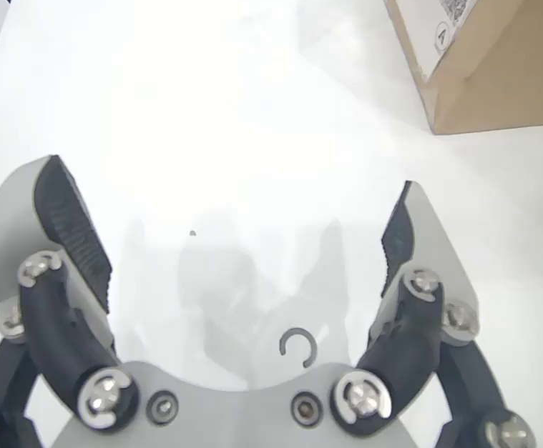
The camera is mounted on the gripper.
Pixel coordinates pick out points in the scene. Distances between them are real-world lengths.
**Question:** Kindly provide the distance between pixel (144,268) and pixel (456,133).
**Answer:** 7.9 inches

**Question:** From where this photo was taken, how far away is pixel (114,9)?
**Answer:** 10.0 inches

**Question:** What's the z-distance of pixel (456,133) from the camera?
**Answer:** 8.3 inches

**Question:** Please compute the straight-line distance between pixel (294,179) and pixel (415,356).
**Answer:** 5.6 inches

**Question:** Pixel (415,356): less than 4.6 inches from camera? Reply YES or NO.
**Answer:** YES

